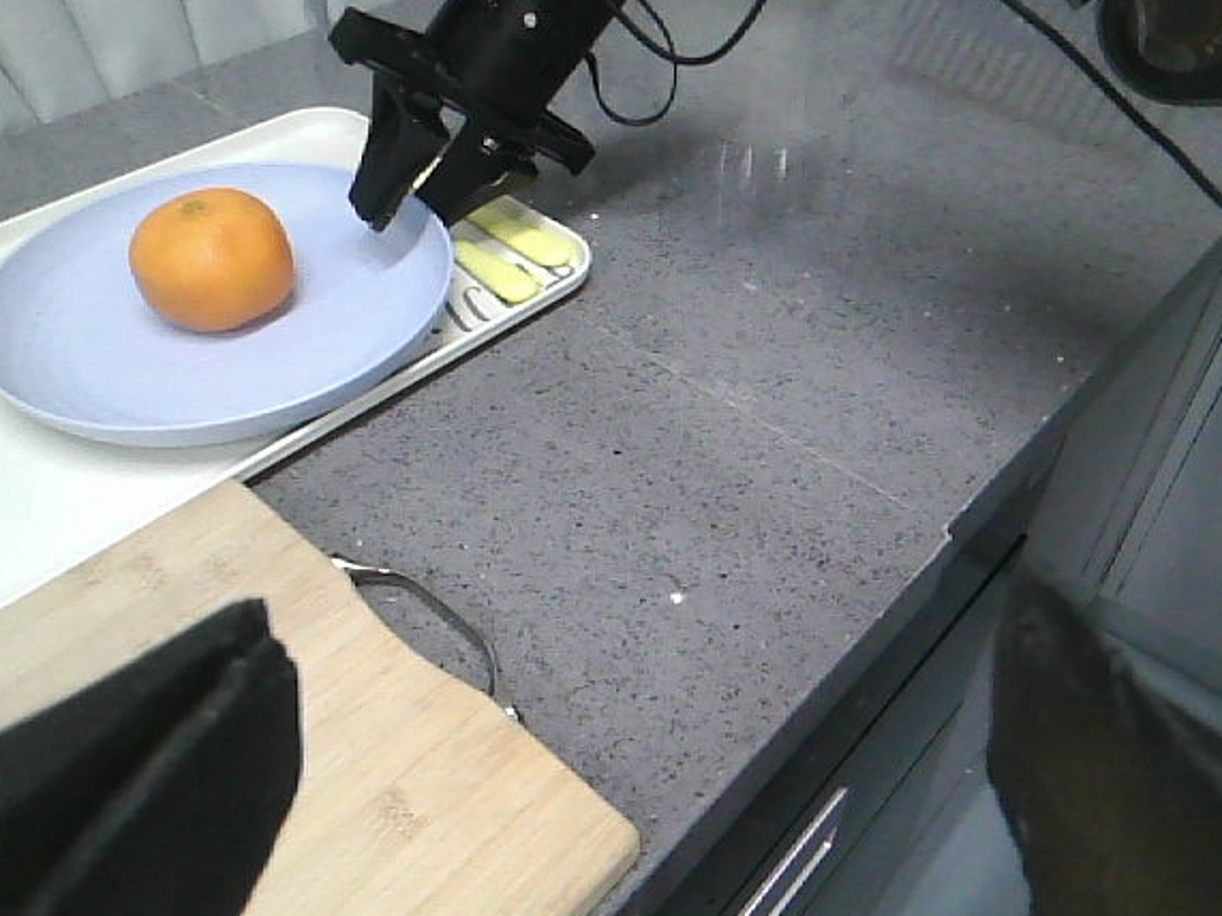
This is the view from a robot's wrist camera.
- Which direction, left or right, would you tug the plate located at [82, 354] to get it nearer the middle of the image?
- Right
- If this photo were printed mirror-reversed across a two-page spread, which page would the orange located at [210, 257] be on, right or left?
- Right
- Which of the image's two halves, left or right, should you print if you want the orange located at [210, 257] out of the print?
- Right
